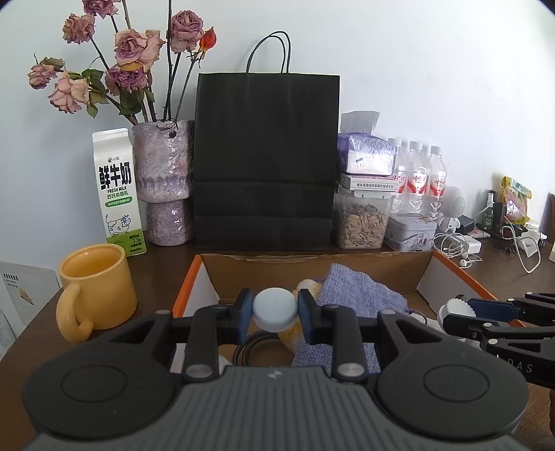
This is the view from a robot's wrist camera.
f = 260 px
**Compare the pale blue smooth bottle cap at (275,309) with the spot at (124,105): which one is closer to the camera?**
pale blue smooth bottle cap at (275,309)

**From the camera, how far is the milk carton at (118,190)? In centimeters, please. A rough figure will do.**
38

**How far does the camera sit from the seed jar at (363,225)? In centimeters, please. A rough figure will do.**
48

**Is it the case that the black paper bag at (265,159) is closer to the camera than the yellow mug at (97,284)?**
nope

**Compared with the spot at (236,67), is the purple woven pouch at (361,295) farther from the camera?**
nope

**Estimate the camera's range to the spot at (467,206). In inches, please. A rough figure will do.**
24

